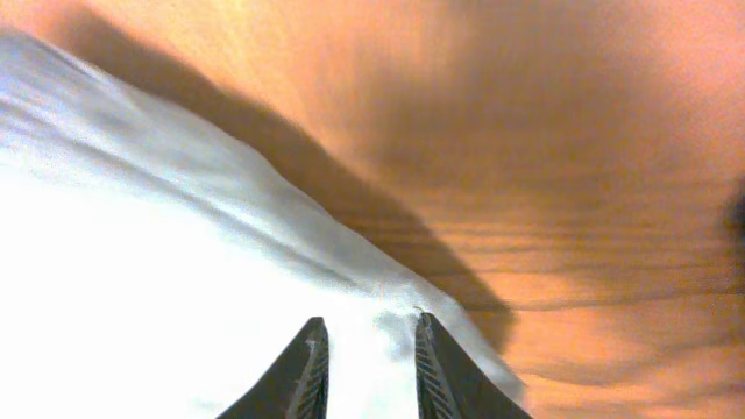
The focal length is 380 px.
Estimate how much forward motion is left before the fingertips draw level with the white garment located at column 175, row 257. [metres] Answer in a sentence.
That'd be 0.086 m.
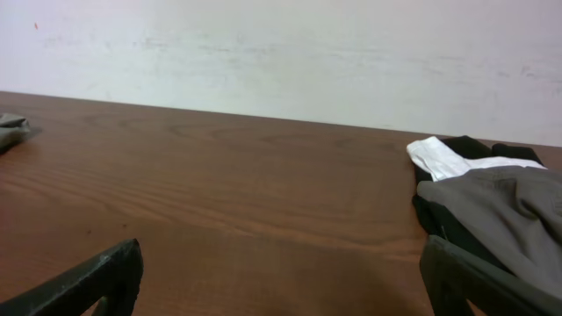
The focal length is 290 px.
Estimate how much forward motion is left before the fingertips draw level with the white garment located at column 434, row 157. [metres] Answer in a sentence.
That'd be 0.344 m.
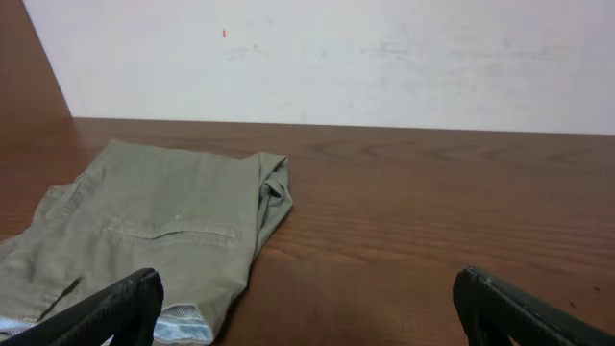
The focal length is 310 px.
Estimate how much forward motion is left before the fingertips draw level with the mid-grey woven shorts located at column 176, row 211. [metres] Answer in a sentence.
That'd be 0.209 m.
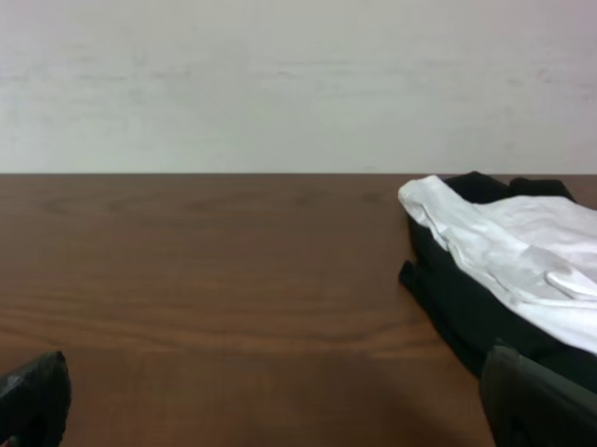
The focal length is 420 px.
Estimate how much forward motion is left before the fingertips draw level with the white garment located at column 573, row 270. [metres] Answer in a sentence.
That'd be 0.228 m.
